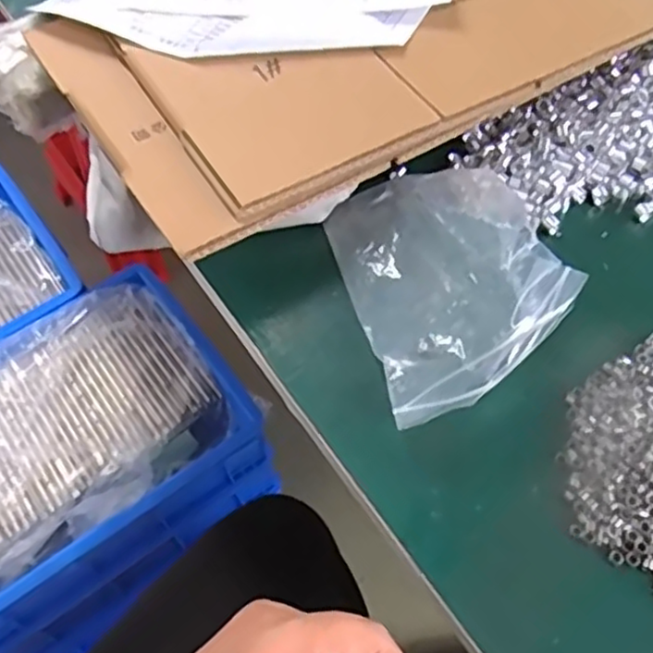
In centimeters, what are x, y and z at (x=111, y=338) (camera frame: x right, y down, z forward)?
(-25.7, 1.4, 83.5)

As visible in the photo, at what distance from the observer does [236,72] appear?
52.3 centimetres

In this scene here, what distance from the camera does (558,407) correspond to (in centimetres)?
42.9

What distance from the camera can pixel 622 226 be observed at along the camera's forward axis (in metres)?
0.513

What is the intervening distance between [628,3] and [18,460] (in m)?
0.768

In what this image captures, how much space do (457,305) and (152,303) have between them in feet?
1.794

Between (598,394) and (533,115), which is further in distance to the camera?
(533,115)

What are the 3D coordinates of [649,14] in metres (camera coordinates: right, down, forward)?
(0.261, -0.252, 0.563)

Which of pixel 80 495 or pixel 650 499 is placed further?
pixel 80 495

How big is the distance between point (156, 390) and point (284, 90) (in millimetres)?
438

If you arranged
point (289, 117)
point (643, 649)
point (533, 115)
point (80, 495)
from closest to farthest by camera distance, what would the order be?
point (643, 649) < point (289, 117) < point (533, 115) < point (80, 495)

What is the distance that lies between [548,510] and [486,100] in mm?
294

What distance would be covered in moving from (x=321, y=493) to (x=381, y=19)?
0.661m

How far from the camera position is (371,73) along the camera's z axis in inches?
20.49

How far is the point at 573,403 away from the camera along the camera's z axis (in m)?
0.428

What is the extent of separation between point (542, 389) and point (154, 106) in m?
0.339

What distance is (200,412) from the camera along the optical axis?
0.827 meters

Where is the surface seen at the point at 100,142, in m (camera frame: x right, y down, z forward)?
(-0.165, -0.134, 0.510)

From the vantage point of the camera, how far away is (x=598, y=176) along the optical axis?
1.727ft

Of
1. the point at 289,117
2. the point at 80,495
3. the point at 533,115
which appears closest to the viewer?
the point at 289,117

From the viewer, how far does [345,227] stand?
520 millimetres

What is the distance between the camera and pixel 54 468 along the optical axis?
30.71 inches

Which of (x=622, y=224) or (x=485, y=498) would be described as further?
(x=622, y=224)
